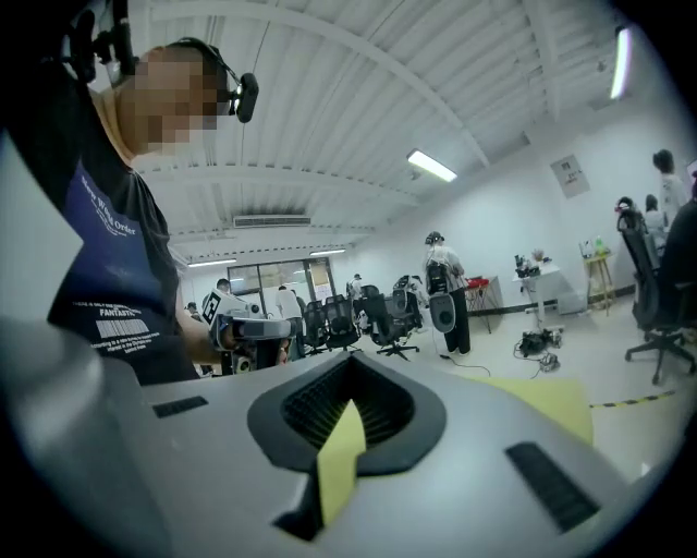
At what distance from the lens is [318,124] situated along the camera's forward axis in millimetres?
1427

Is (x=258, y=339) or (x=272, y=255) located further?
(x=272, y=255)

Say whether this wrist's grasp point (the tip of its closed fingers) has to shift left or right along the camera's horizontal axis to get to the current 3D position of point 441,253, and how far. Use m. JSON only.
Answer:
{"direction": "right", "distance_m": 1.118}

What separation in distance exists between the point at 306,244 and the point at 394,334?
3.753 meters

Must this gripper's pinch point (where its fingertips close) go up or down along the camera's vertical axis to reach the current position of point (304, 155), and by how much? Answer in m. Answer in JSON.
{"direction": "up", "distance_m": 1.621}

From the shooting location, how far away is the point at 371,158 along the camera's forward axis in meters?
2.163

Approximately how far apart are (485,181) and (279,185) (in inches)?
145.24

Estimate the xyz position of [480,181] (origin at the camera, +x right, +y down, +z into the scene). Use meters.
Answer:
(2.506, -1.797, 2.404)

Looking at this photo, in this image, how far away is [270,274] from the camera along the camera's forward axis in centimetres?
452.4

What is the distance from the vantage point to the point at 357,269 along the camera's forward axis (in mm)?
6058

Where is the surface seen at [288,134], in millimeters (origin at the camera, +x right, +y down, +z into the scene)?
(-705, -1585, 1450)

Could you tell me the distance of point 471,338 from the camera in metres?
2.085

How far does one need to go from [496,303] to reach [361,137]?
3627 millimetres

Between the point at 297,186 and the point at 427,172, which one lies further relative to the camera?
the point at 427,172

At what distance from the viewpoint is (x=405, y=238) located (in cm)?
424.4

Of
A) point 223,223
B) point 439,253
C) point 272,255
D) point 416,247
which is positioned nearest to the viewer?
point 439,253

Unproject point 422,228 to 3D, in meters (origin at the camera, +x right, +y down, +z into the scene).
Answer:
(1.759, -1.145, 3.767)

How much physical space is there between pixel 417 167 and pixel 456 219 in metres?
1.391

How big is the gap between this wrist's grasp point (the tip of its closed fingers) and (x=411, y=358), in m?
2.441

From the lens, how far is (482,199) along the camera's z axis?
2461mm

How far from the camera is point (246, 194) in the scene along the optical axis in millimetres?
2210

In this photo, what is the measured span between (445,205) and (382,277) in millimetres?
2899

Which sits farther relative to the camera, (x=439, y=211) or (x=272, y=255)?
(x=272, y=255)

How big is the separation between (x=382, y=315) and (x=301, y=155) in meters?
2.368

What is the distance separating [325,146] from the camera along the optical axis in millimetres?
1772

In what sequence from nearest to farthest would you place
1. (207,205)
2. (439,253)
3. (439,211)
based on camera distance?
1. (439,253)
2. (207,205)
3. (439,211)

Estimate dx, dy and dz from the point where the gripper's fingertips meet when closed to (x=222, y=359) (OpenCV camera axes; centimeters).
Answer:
(-20.3, 8.6, 10.5)
